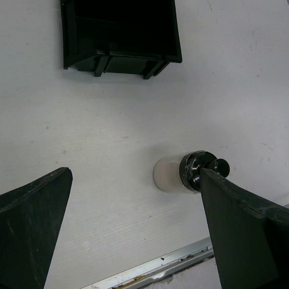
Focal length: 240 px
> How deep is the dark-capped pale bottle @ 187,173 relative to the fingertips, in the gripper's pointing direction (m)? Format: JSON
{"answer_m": 0.094}
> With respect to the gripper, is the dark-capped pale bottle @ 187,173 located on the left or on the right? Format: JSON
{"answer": "right"}
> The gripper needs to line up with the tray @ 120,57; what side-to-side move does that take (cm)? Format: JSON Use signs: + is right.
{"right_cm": -2.9}
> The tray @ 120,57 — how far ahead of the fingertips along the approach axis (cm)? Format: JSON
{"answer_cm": 23.7}
